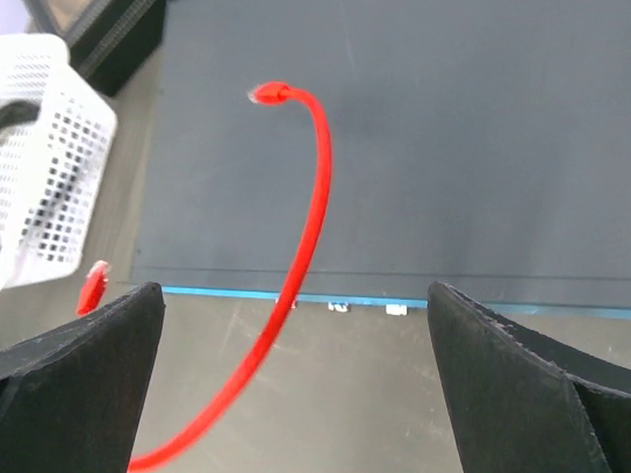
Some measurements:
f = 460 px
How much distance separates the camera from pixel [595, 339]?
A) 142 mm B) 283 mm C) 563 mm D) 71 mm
B
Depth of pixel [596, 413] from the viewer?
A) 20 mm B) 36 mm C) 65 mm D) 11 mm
C
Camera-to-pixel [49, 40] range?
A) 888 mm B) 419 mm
B
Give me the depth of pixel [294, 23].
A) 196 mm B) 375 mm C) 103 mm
B
